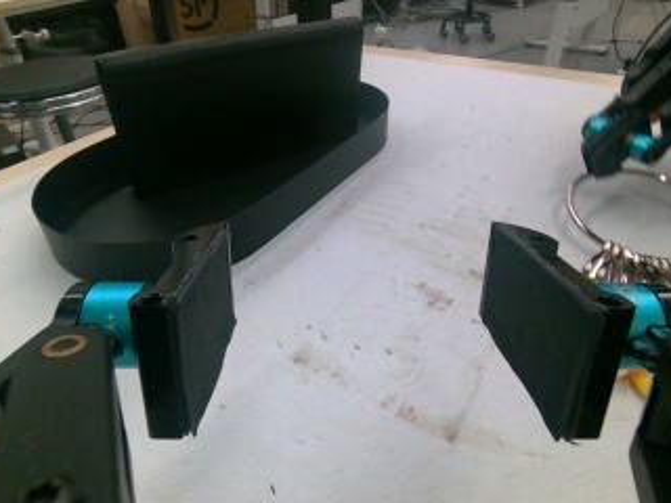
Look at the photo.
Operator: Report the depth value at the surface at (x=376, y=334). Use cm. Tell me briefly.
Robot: Roughly 21.5 cm from the viewpoint.
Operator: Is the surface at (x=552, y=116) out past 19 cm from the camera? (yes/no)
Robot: Yes
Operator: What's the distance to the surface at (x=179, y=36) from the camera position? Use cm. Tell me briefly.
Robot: 227.9 cm, roughly.
